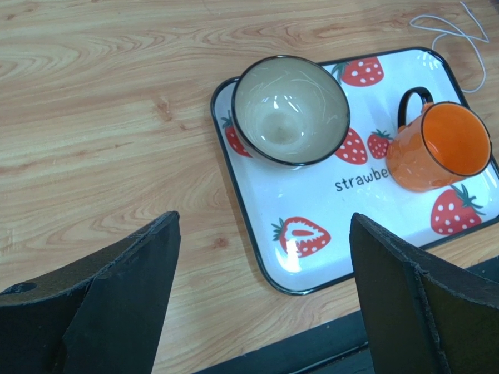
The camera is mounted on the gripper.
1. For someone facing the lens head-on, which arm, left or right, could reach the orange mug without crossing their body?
Left
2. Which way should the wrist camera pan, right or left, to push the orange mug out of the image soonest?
Left
